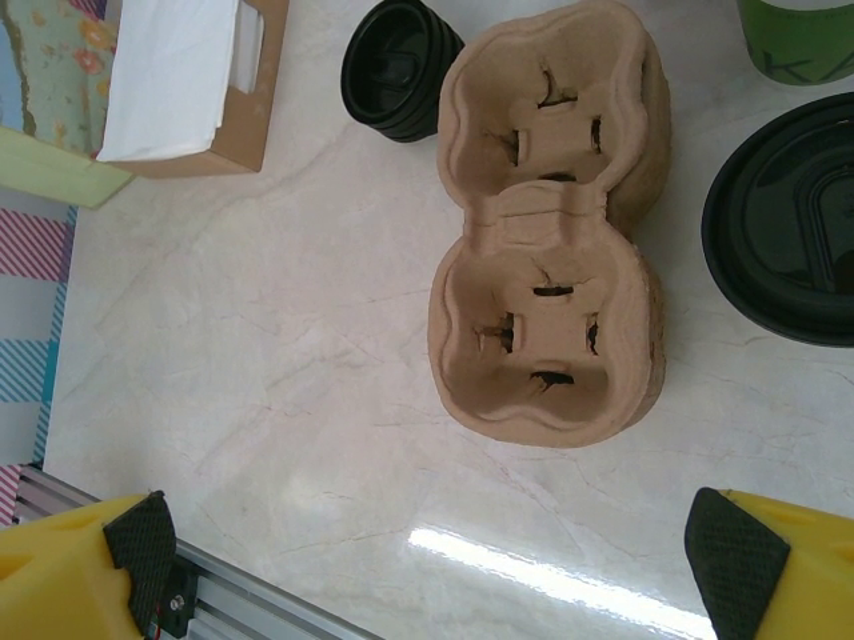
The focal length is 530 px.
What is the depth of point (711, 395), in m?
0.292
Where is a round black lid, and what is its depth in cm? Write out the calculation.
Pixel: (787, 240)
Endpoints: (777, 118), (777, 334)
Size in the image = 334 − 118 = 216 px
Actual size ≈ 7.9 cm
Depth = focal length × actual size ÷ size in the image = 530 × 7.9 ÷ 216 = 19.4 cm
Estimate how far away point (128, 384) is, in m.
0.608
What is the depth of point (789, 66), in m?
0.255
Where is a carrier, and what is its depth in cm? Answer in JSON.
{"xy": [547, 227], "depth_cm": 24.4}
